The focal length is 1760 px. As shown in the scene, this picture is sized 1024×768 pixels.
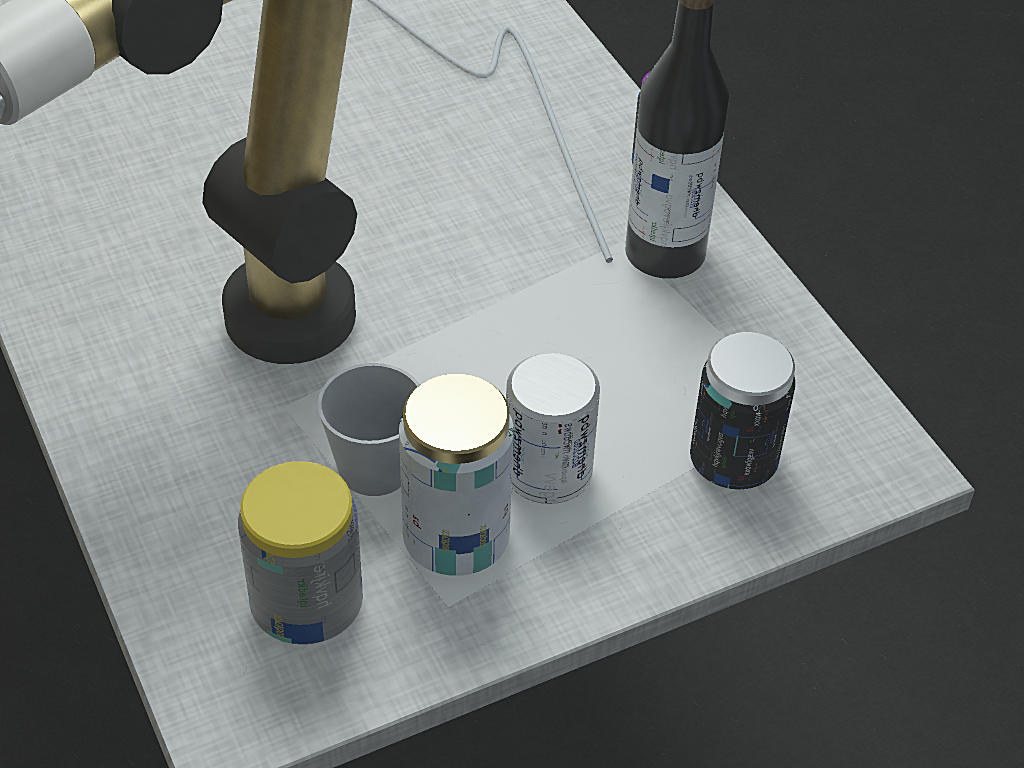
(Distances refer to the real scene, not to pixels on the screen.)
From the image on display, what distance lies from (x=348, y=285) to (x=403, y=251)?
9.9 centimetres

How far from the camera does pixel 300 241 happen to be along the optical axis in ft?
4.745

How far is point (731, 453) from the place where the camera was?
1422 mm

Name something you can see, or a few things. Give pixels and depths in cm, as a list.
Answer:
- cup (366, 417): 146.6 cm

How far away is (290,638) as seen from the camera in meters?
1.338

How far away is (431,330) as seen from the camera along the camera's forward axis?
1575mm

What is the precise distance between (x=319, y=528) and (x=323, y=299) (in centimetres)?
33.2

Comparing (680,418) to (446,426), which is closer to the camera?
(446,426)

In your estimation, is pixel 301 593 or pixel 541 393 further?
pixel 541 393

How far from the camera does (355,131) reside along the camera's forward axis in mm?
1756

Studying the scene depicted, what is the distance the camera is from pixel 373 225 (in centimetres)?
166.5

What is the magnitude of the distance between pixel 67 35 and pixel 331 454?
424 mm

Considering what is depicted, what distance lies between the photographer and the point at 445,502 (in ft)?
4.332

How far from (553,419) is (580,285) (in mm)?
280

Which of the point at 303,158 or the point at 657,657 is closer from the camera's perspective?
the point at 303,158

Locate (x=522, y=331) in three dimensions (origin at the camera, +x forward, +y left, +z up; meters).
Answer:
(1.577, -0.009, 0.047)

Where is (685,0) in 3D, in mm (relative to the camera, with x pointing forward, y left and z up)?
(1429, -141, 311)

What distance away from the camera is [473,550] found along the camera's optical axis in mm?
1368
